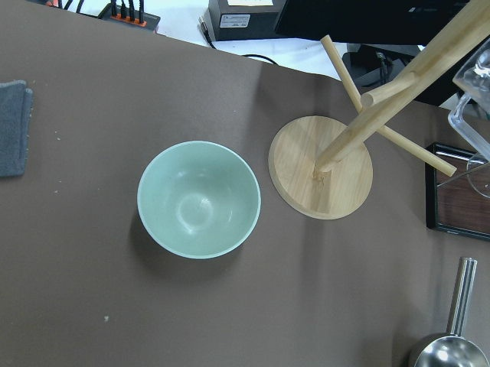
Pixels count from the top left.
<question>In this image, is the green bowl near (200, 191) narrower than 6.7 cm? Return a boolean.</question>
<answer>false</answer>
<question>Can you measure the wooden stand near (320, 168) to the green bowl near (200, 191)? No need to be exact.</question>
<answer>16 cm</answer>
